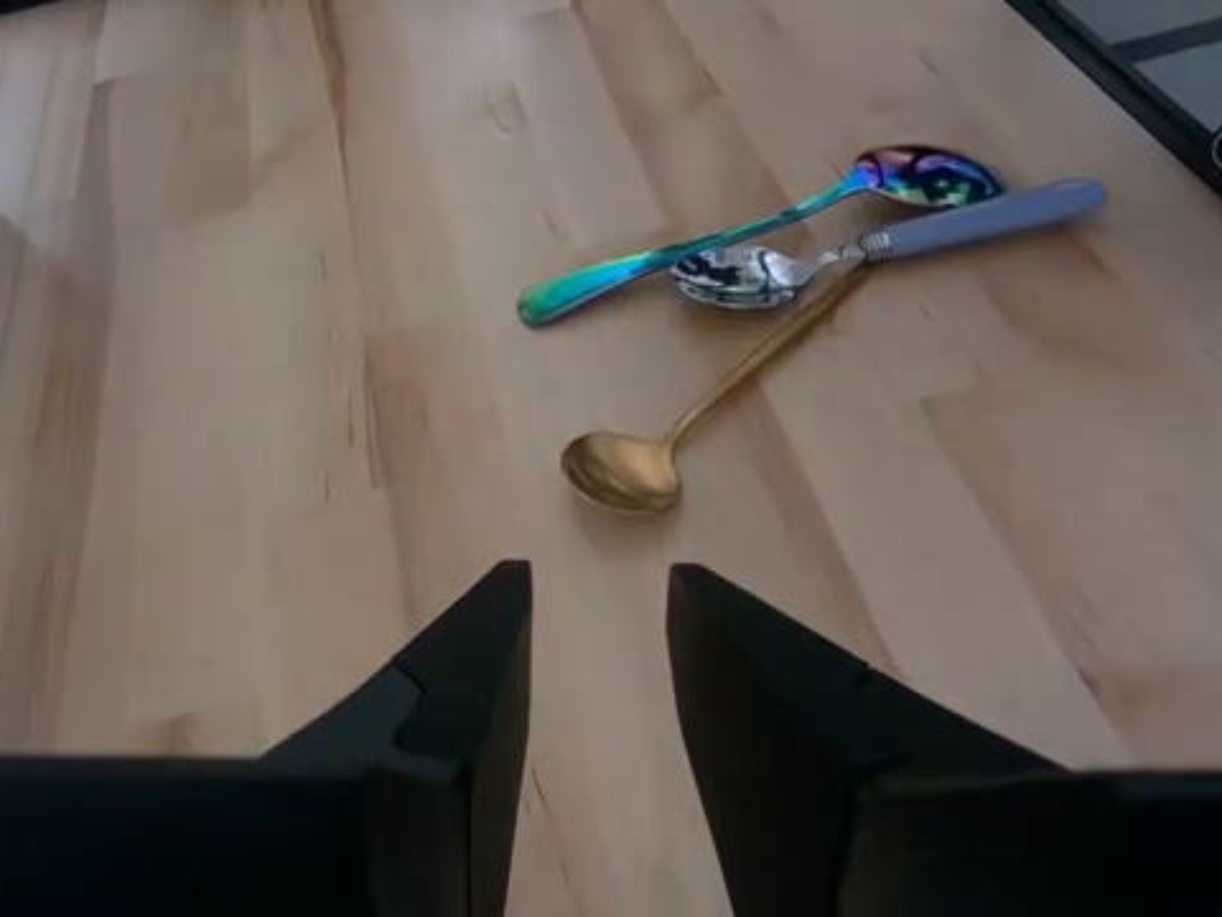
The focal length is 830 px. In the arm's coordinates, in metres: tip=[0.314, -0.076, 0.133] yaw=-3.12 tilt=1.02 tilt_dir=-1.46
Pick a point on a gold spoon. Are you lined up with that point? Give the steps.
Gold spoon: pixel (625, 469)
Where the gripper would land if lowered straight down: (651, 856)
Error right in the picture ~ 0.001 m
Error up in the picture ~ 0.111 m
Picture right, in the arm's axes = (cos(yaw), sin(yaw)) = (cos(-3.12), sin(-3.12)) = (-1.000, -0.022)
Picture up, in the arm's axes = (-sin(yaw), cos(yaw)) = (0.022, -1.000)
Move = error right * picture right + error up * picture up = 0.001 * (-1.000, -0.022) + 0.111 * (0.022, -1.000) = (0.001, -0.111) m
Goal = tip + move = (0.314, -0.076) + (0.001, -0.111) = (0.315, -0.187) m
Distance to move = sqrt(0.001**2 + (-0.111)**2) = 0.111 m
Lined up (within 0.02 m)? 0.111 >= 0.02, so no
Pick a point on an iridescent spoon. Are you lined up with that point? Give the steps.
Iridescent spoon: pixel (915, 177)
Where the gripper would land if lowered straight down: (651, 856)
Error right in the picture ~ 0.124 m
Error up in the picture ~ 0.237 m
Picture right, in the arm's axes = (cos(yaw), sin(yaw)) = (cos(-3.12), sin(-3.12)) = (-1.000, -0.022)
Picture up, in the arm's axes = (-sin(yaw), cos(yaw)) = (0.022, -1.000)
Move = error right * picture right + error up * picture up = 0.124 * (-1.000, -0.022) + 0.237 * (0.022, -1.000) = (-0.119, -0.240) m
Goal = tip + move = (0.314, -0.076) + (-0.119, -0.240) = (0.195, -0.316) m
Distance to move = sqrt((-0.119)**2 + (-0.240)**2) = 0.268 m
Lined up (within 0.02 m)? 0.268 >= 0.02, so no
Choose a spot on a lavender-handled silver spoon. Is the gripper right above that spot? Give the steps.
Lavender-handled silver spoon: pixel (940, 227)
Where the gripper would land if lowered straight down: (651, 856)
Error right in the picture ~ 0.127 m
Error up in the picture ~ 0.210 m
Picture right, in the arm's axes = (cos(yaw), sin(yaw)) = (cos(-3.12), sin(-3.12)) = (-1.000, -0.022)
Picture up, in the arm's axes = (-sin(yaw), cos(yaw)) = (0.022, -1.000)
Move = error right * picture right + error up * picture up = 0.127 * (-1.000, -0.022) + 0.210 * (0.022, -1.000) = (-0.122, -0.213) m
Goal = tip + move = (0.314, -0.076) + (-0.122, -0.213) = (0.192, -0.289) m
Distance to move = sqrt((-0.122)**2 + (-0.213)**2) = 0.245 m
Lined up (within 0.02 m)? 0.245 >= 0.02, so no
